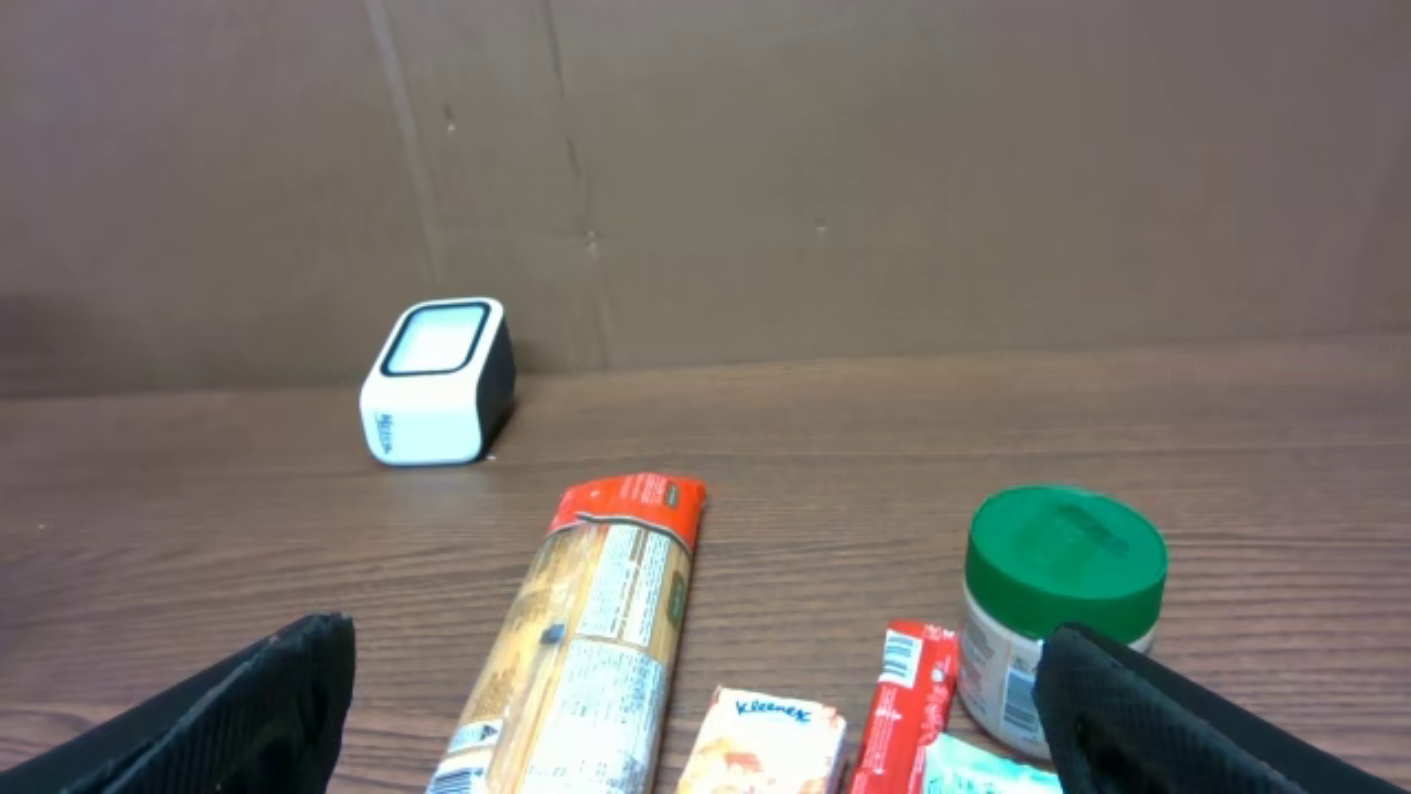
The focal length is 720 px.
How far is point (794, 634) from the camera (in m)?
0.341
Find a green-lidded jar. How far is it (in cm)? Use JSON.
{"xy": [1065, 554], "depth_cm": 25.1}
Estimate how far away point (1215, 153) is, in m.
0.525
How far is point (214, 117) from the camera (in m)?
0.601
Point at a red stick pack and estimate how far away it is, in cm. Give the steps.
Pixel: (909, 717)
Edge pixels: (874, 705), (947, 722)
Span in pixels = sqrt((947 - 874)^2 + (722 - 705)^2) = 75 px
Real span ≈ 2.9 cm
Depth = focal length * real span / span in pixels = 720 * 2.9 / 75 = 27.8 cm
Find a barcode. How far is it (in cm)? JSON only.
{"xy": [905, 647], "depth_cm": 31.3}
